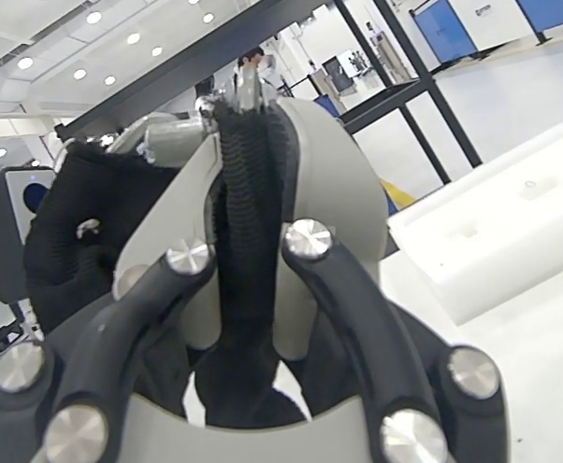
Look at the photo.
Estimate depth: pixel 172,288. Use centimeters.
About 8.8cm
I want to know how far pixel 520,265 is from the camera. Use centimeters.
About 41.2cm
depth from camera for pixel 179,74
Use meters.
About 1.038m
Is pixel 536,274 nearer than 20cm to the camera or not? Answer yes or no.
No
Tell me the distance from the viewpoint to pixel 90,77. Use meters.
About 6.574m
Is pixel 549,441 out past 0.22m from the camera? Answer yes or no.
Yes
